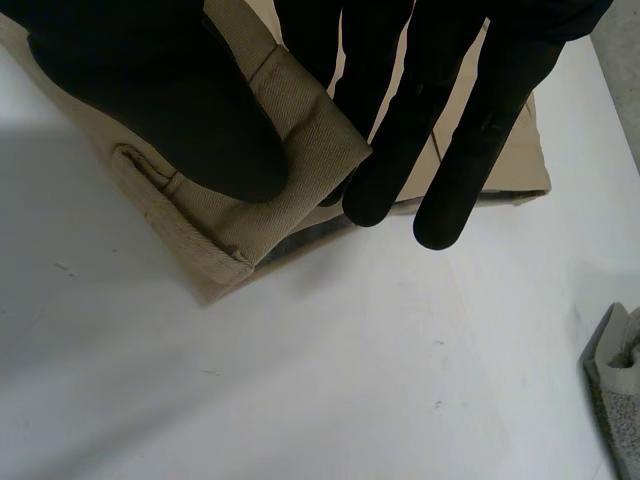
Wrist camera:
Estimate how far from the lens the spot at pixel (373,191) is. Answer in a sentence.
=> The camera sees the spot at pixel (373,191) at a depth of 5.2 inches.
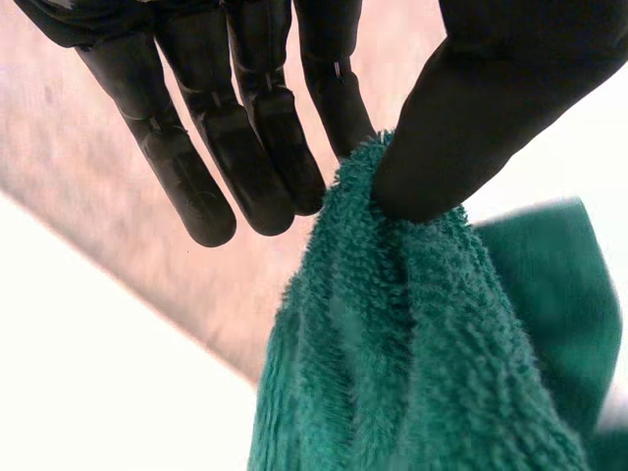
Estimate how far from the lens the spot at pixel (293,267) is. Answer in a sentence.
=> The camera sees the spot at pixel (293,267) at a depth of 19.5 inches.
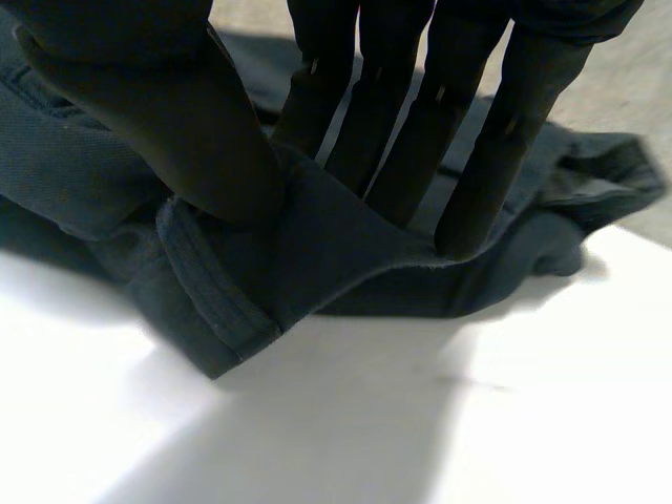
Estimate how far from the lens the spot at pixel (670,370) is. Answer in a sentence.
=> The camera sees the spot at pixel (670,370) at a depth of 9.1 inches.
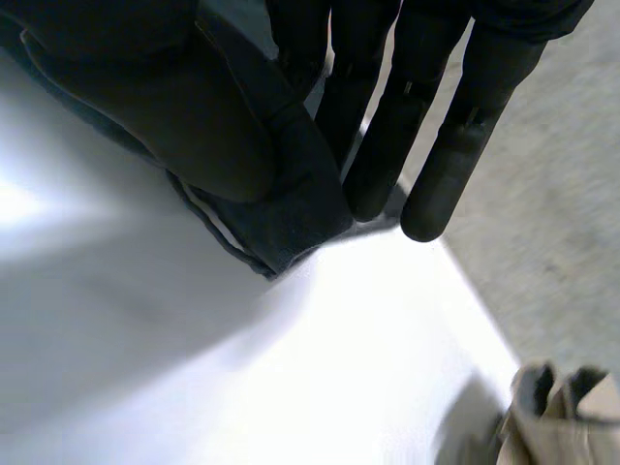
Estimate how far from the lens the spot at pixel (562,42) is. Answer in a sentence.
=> The camera sees the spot at pixel (562,42) at a depth of 18.8 inches.
